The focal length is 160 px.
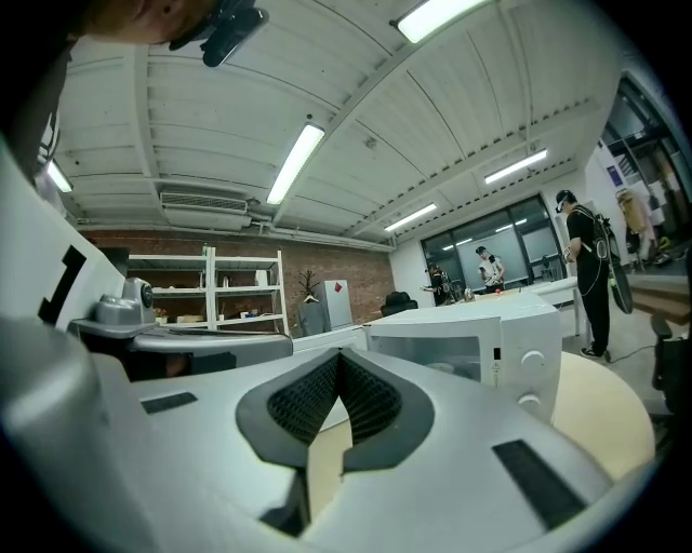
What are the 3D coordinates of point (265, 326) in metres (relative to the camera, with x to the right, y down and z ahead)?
(-1.301, 0.921, 2.525)

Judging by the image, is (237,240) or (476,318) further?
(237,240)

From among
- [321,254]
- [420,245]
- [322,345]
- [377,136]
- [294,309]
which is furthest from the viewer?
[420,245]

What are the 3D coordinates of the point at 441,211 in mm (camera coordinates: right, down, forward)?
(2486, -1537, 3630)

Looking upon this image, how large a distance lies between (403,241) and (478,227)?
2.122 metres

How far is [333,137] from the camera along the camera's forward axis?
4.356ft

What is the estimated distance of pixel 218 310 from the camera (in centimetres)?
202.2

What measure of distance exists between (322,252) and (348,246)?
840 mm

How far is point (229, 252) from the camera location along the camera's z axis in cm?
252.7

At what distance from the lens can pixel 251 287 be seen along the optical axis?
2.109 metres

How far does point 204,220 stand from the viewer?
205.9 cm

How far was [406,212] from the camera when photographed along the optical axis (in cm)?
353.6

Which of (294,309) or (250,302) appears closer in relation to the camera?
(250,302)

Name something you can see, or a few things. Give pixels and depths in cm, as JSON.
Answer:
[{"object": "microwave", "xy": [475, 346], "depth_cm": 43.3}]

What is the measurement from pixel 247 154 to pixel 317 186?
1.128 m

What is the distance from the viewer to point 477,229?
3408 millimetres

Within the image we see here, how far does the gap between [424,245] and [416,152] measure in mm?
3132

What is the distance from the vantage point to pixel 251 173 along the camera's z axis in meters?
1.847
